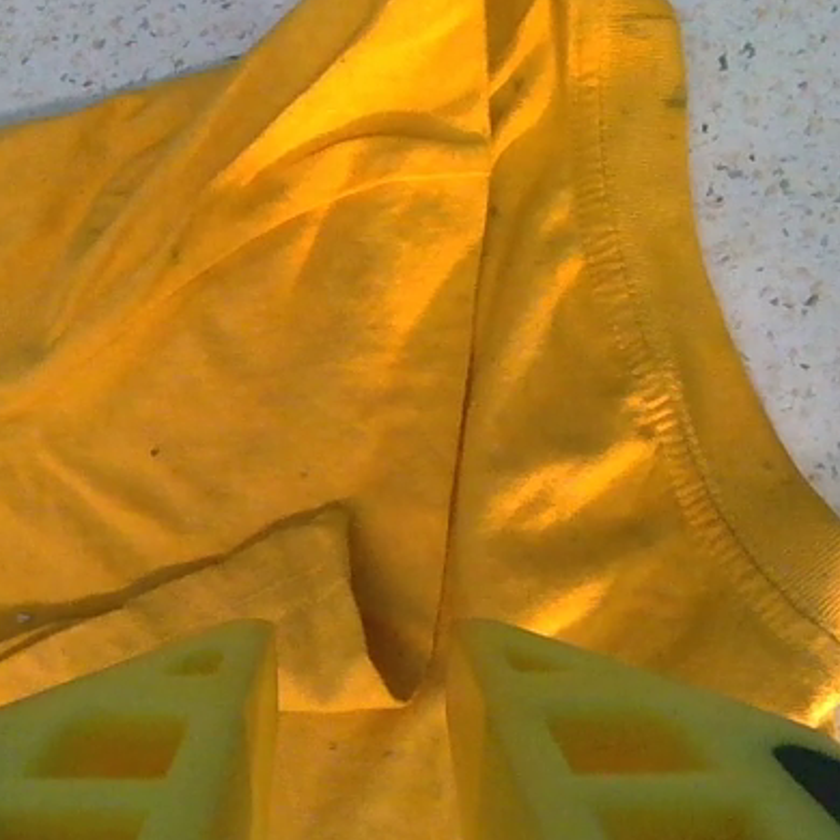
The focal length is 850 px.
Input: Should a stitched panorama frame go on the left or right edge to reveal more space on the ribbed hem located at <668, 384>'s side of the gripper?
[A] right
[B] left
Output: [A] right
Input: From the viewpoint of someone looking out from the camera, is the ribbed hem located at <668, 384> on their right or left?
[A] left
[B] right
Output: [B] right
